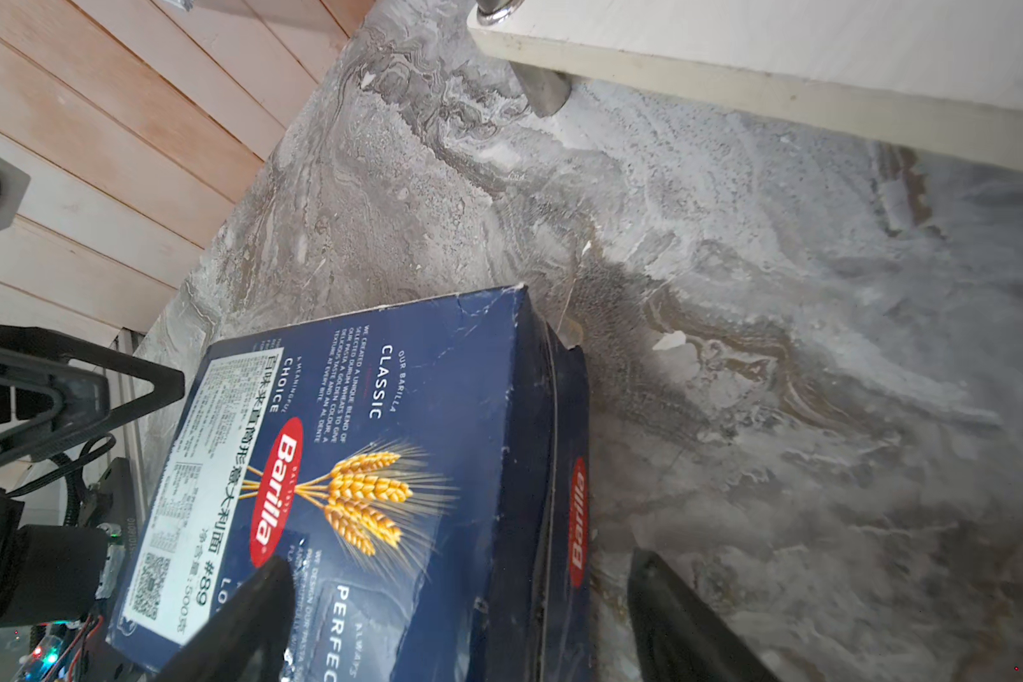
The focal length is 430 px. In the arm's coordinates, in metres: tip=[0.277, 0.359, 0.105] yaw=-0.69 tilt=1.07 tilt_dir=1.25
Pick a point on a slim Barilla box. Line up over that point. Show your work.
Slim Barilla box: at (379, 446)
Spot straight below the gripper: (521, 582)
Error right in the image ≈ -0.047 m
Error up in the image ≈ 0.039 m
Image right, in the arm's axes = (cos(yaw), sin(yaw)) = (cos(-0.69), sin(-0.69)) = (0.771, -0.637)
Image up, in the arm's axes = (-sin(yaw), cos(yaw)) = (0.637, 0.771)
Move = error right × image right + error up × image up = -0.047 × (0.771, -0.637) + 0.039 × (0.637, 0.771) = (-0.011, 0.060) m
New position = tip + move = (0.277, 0.359) + (-0.011, 0.060) = (0.266, 0.419) m
Distance to move = √((-0.011)² + 0.060²) = 0.061 m
Lined up before moving (within 0.02 m)? 0.061 ≥ 0.02, so no
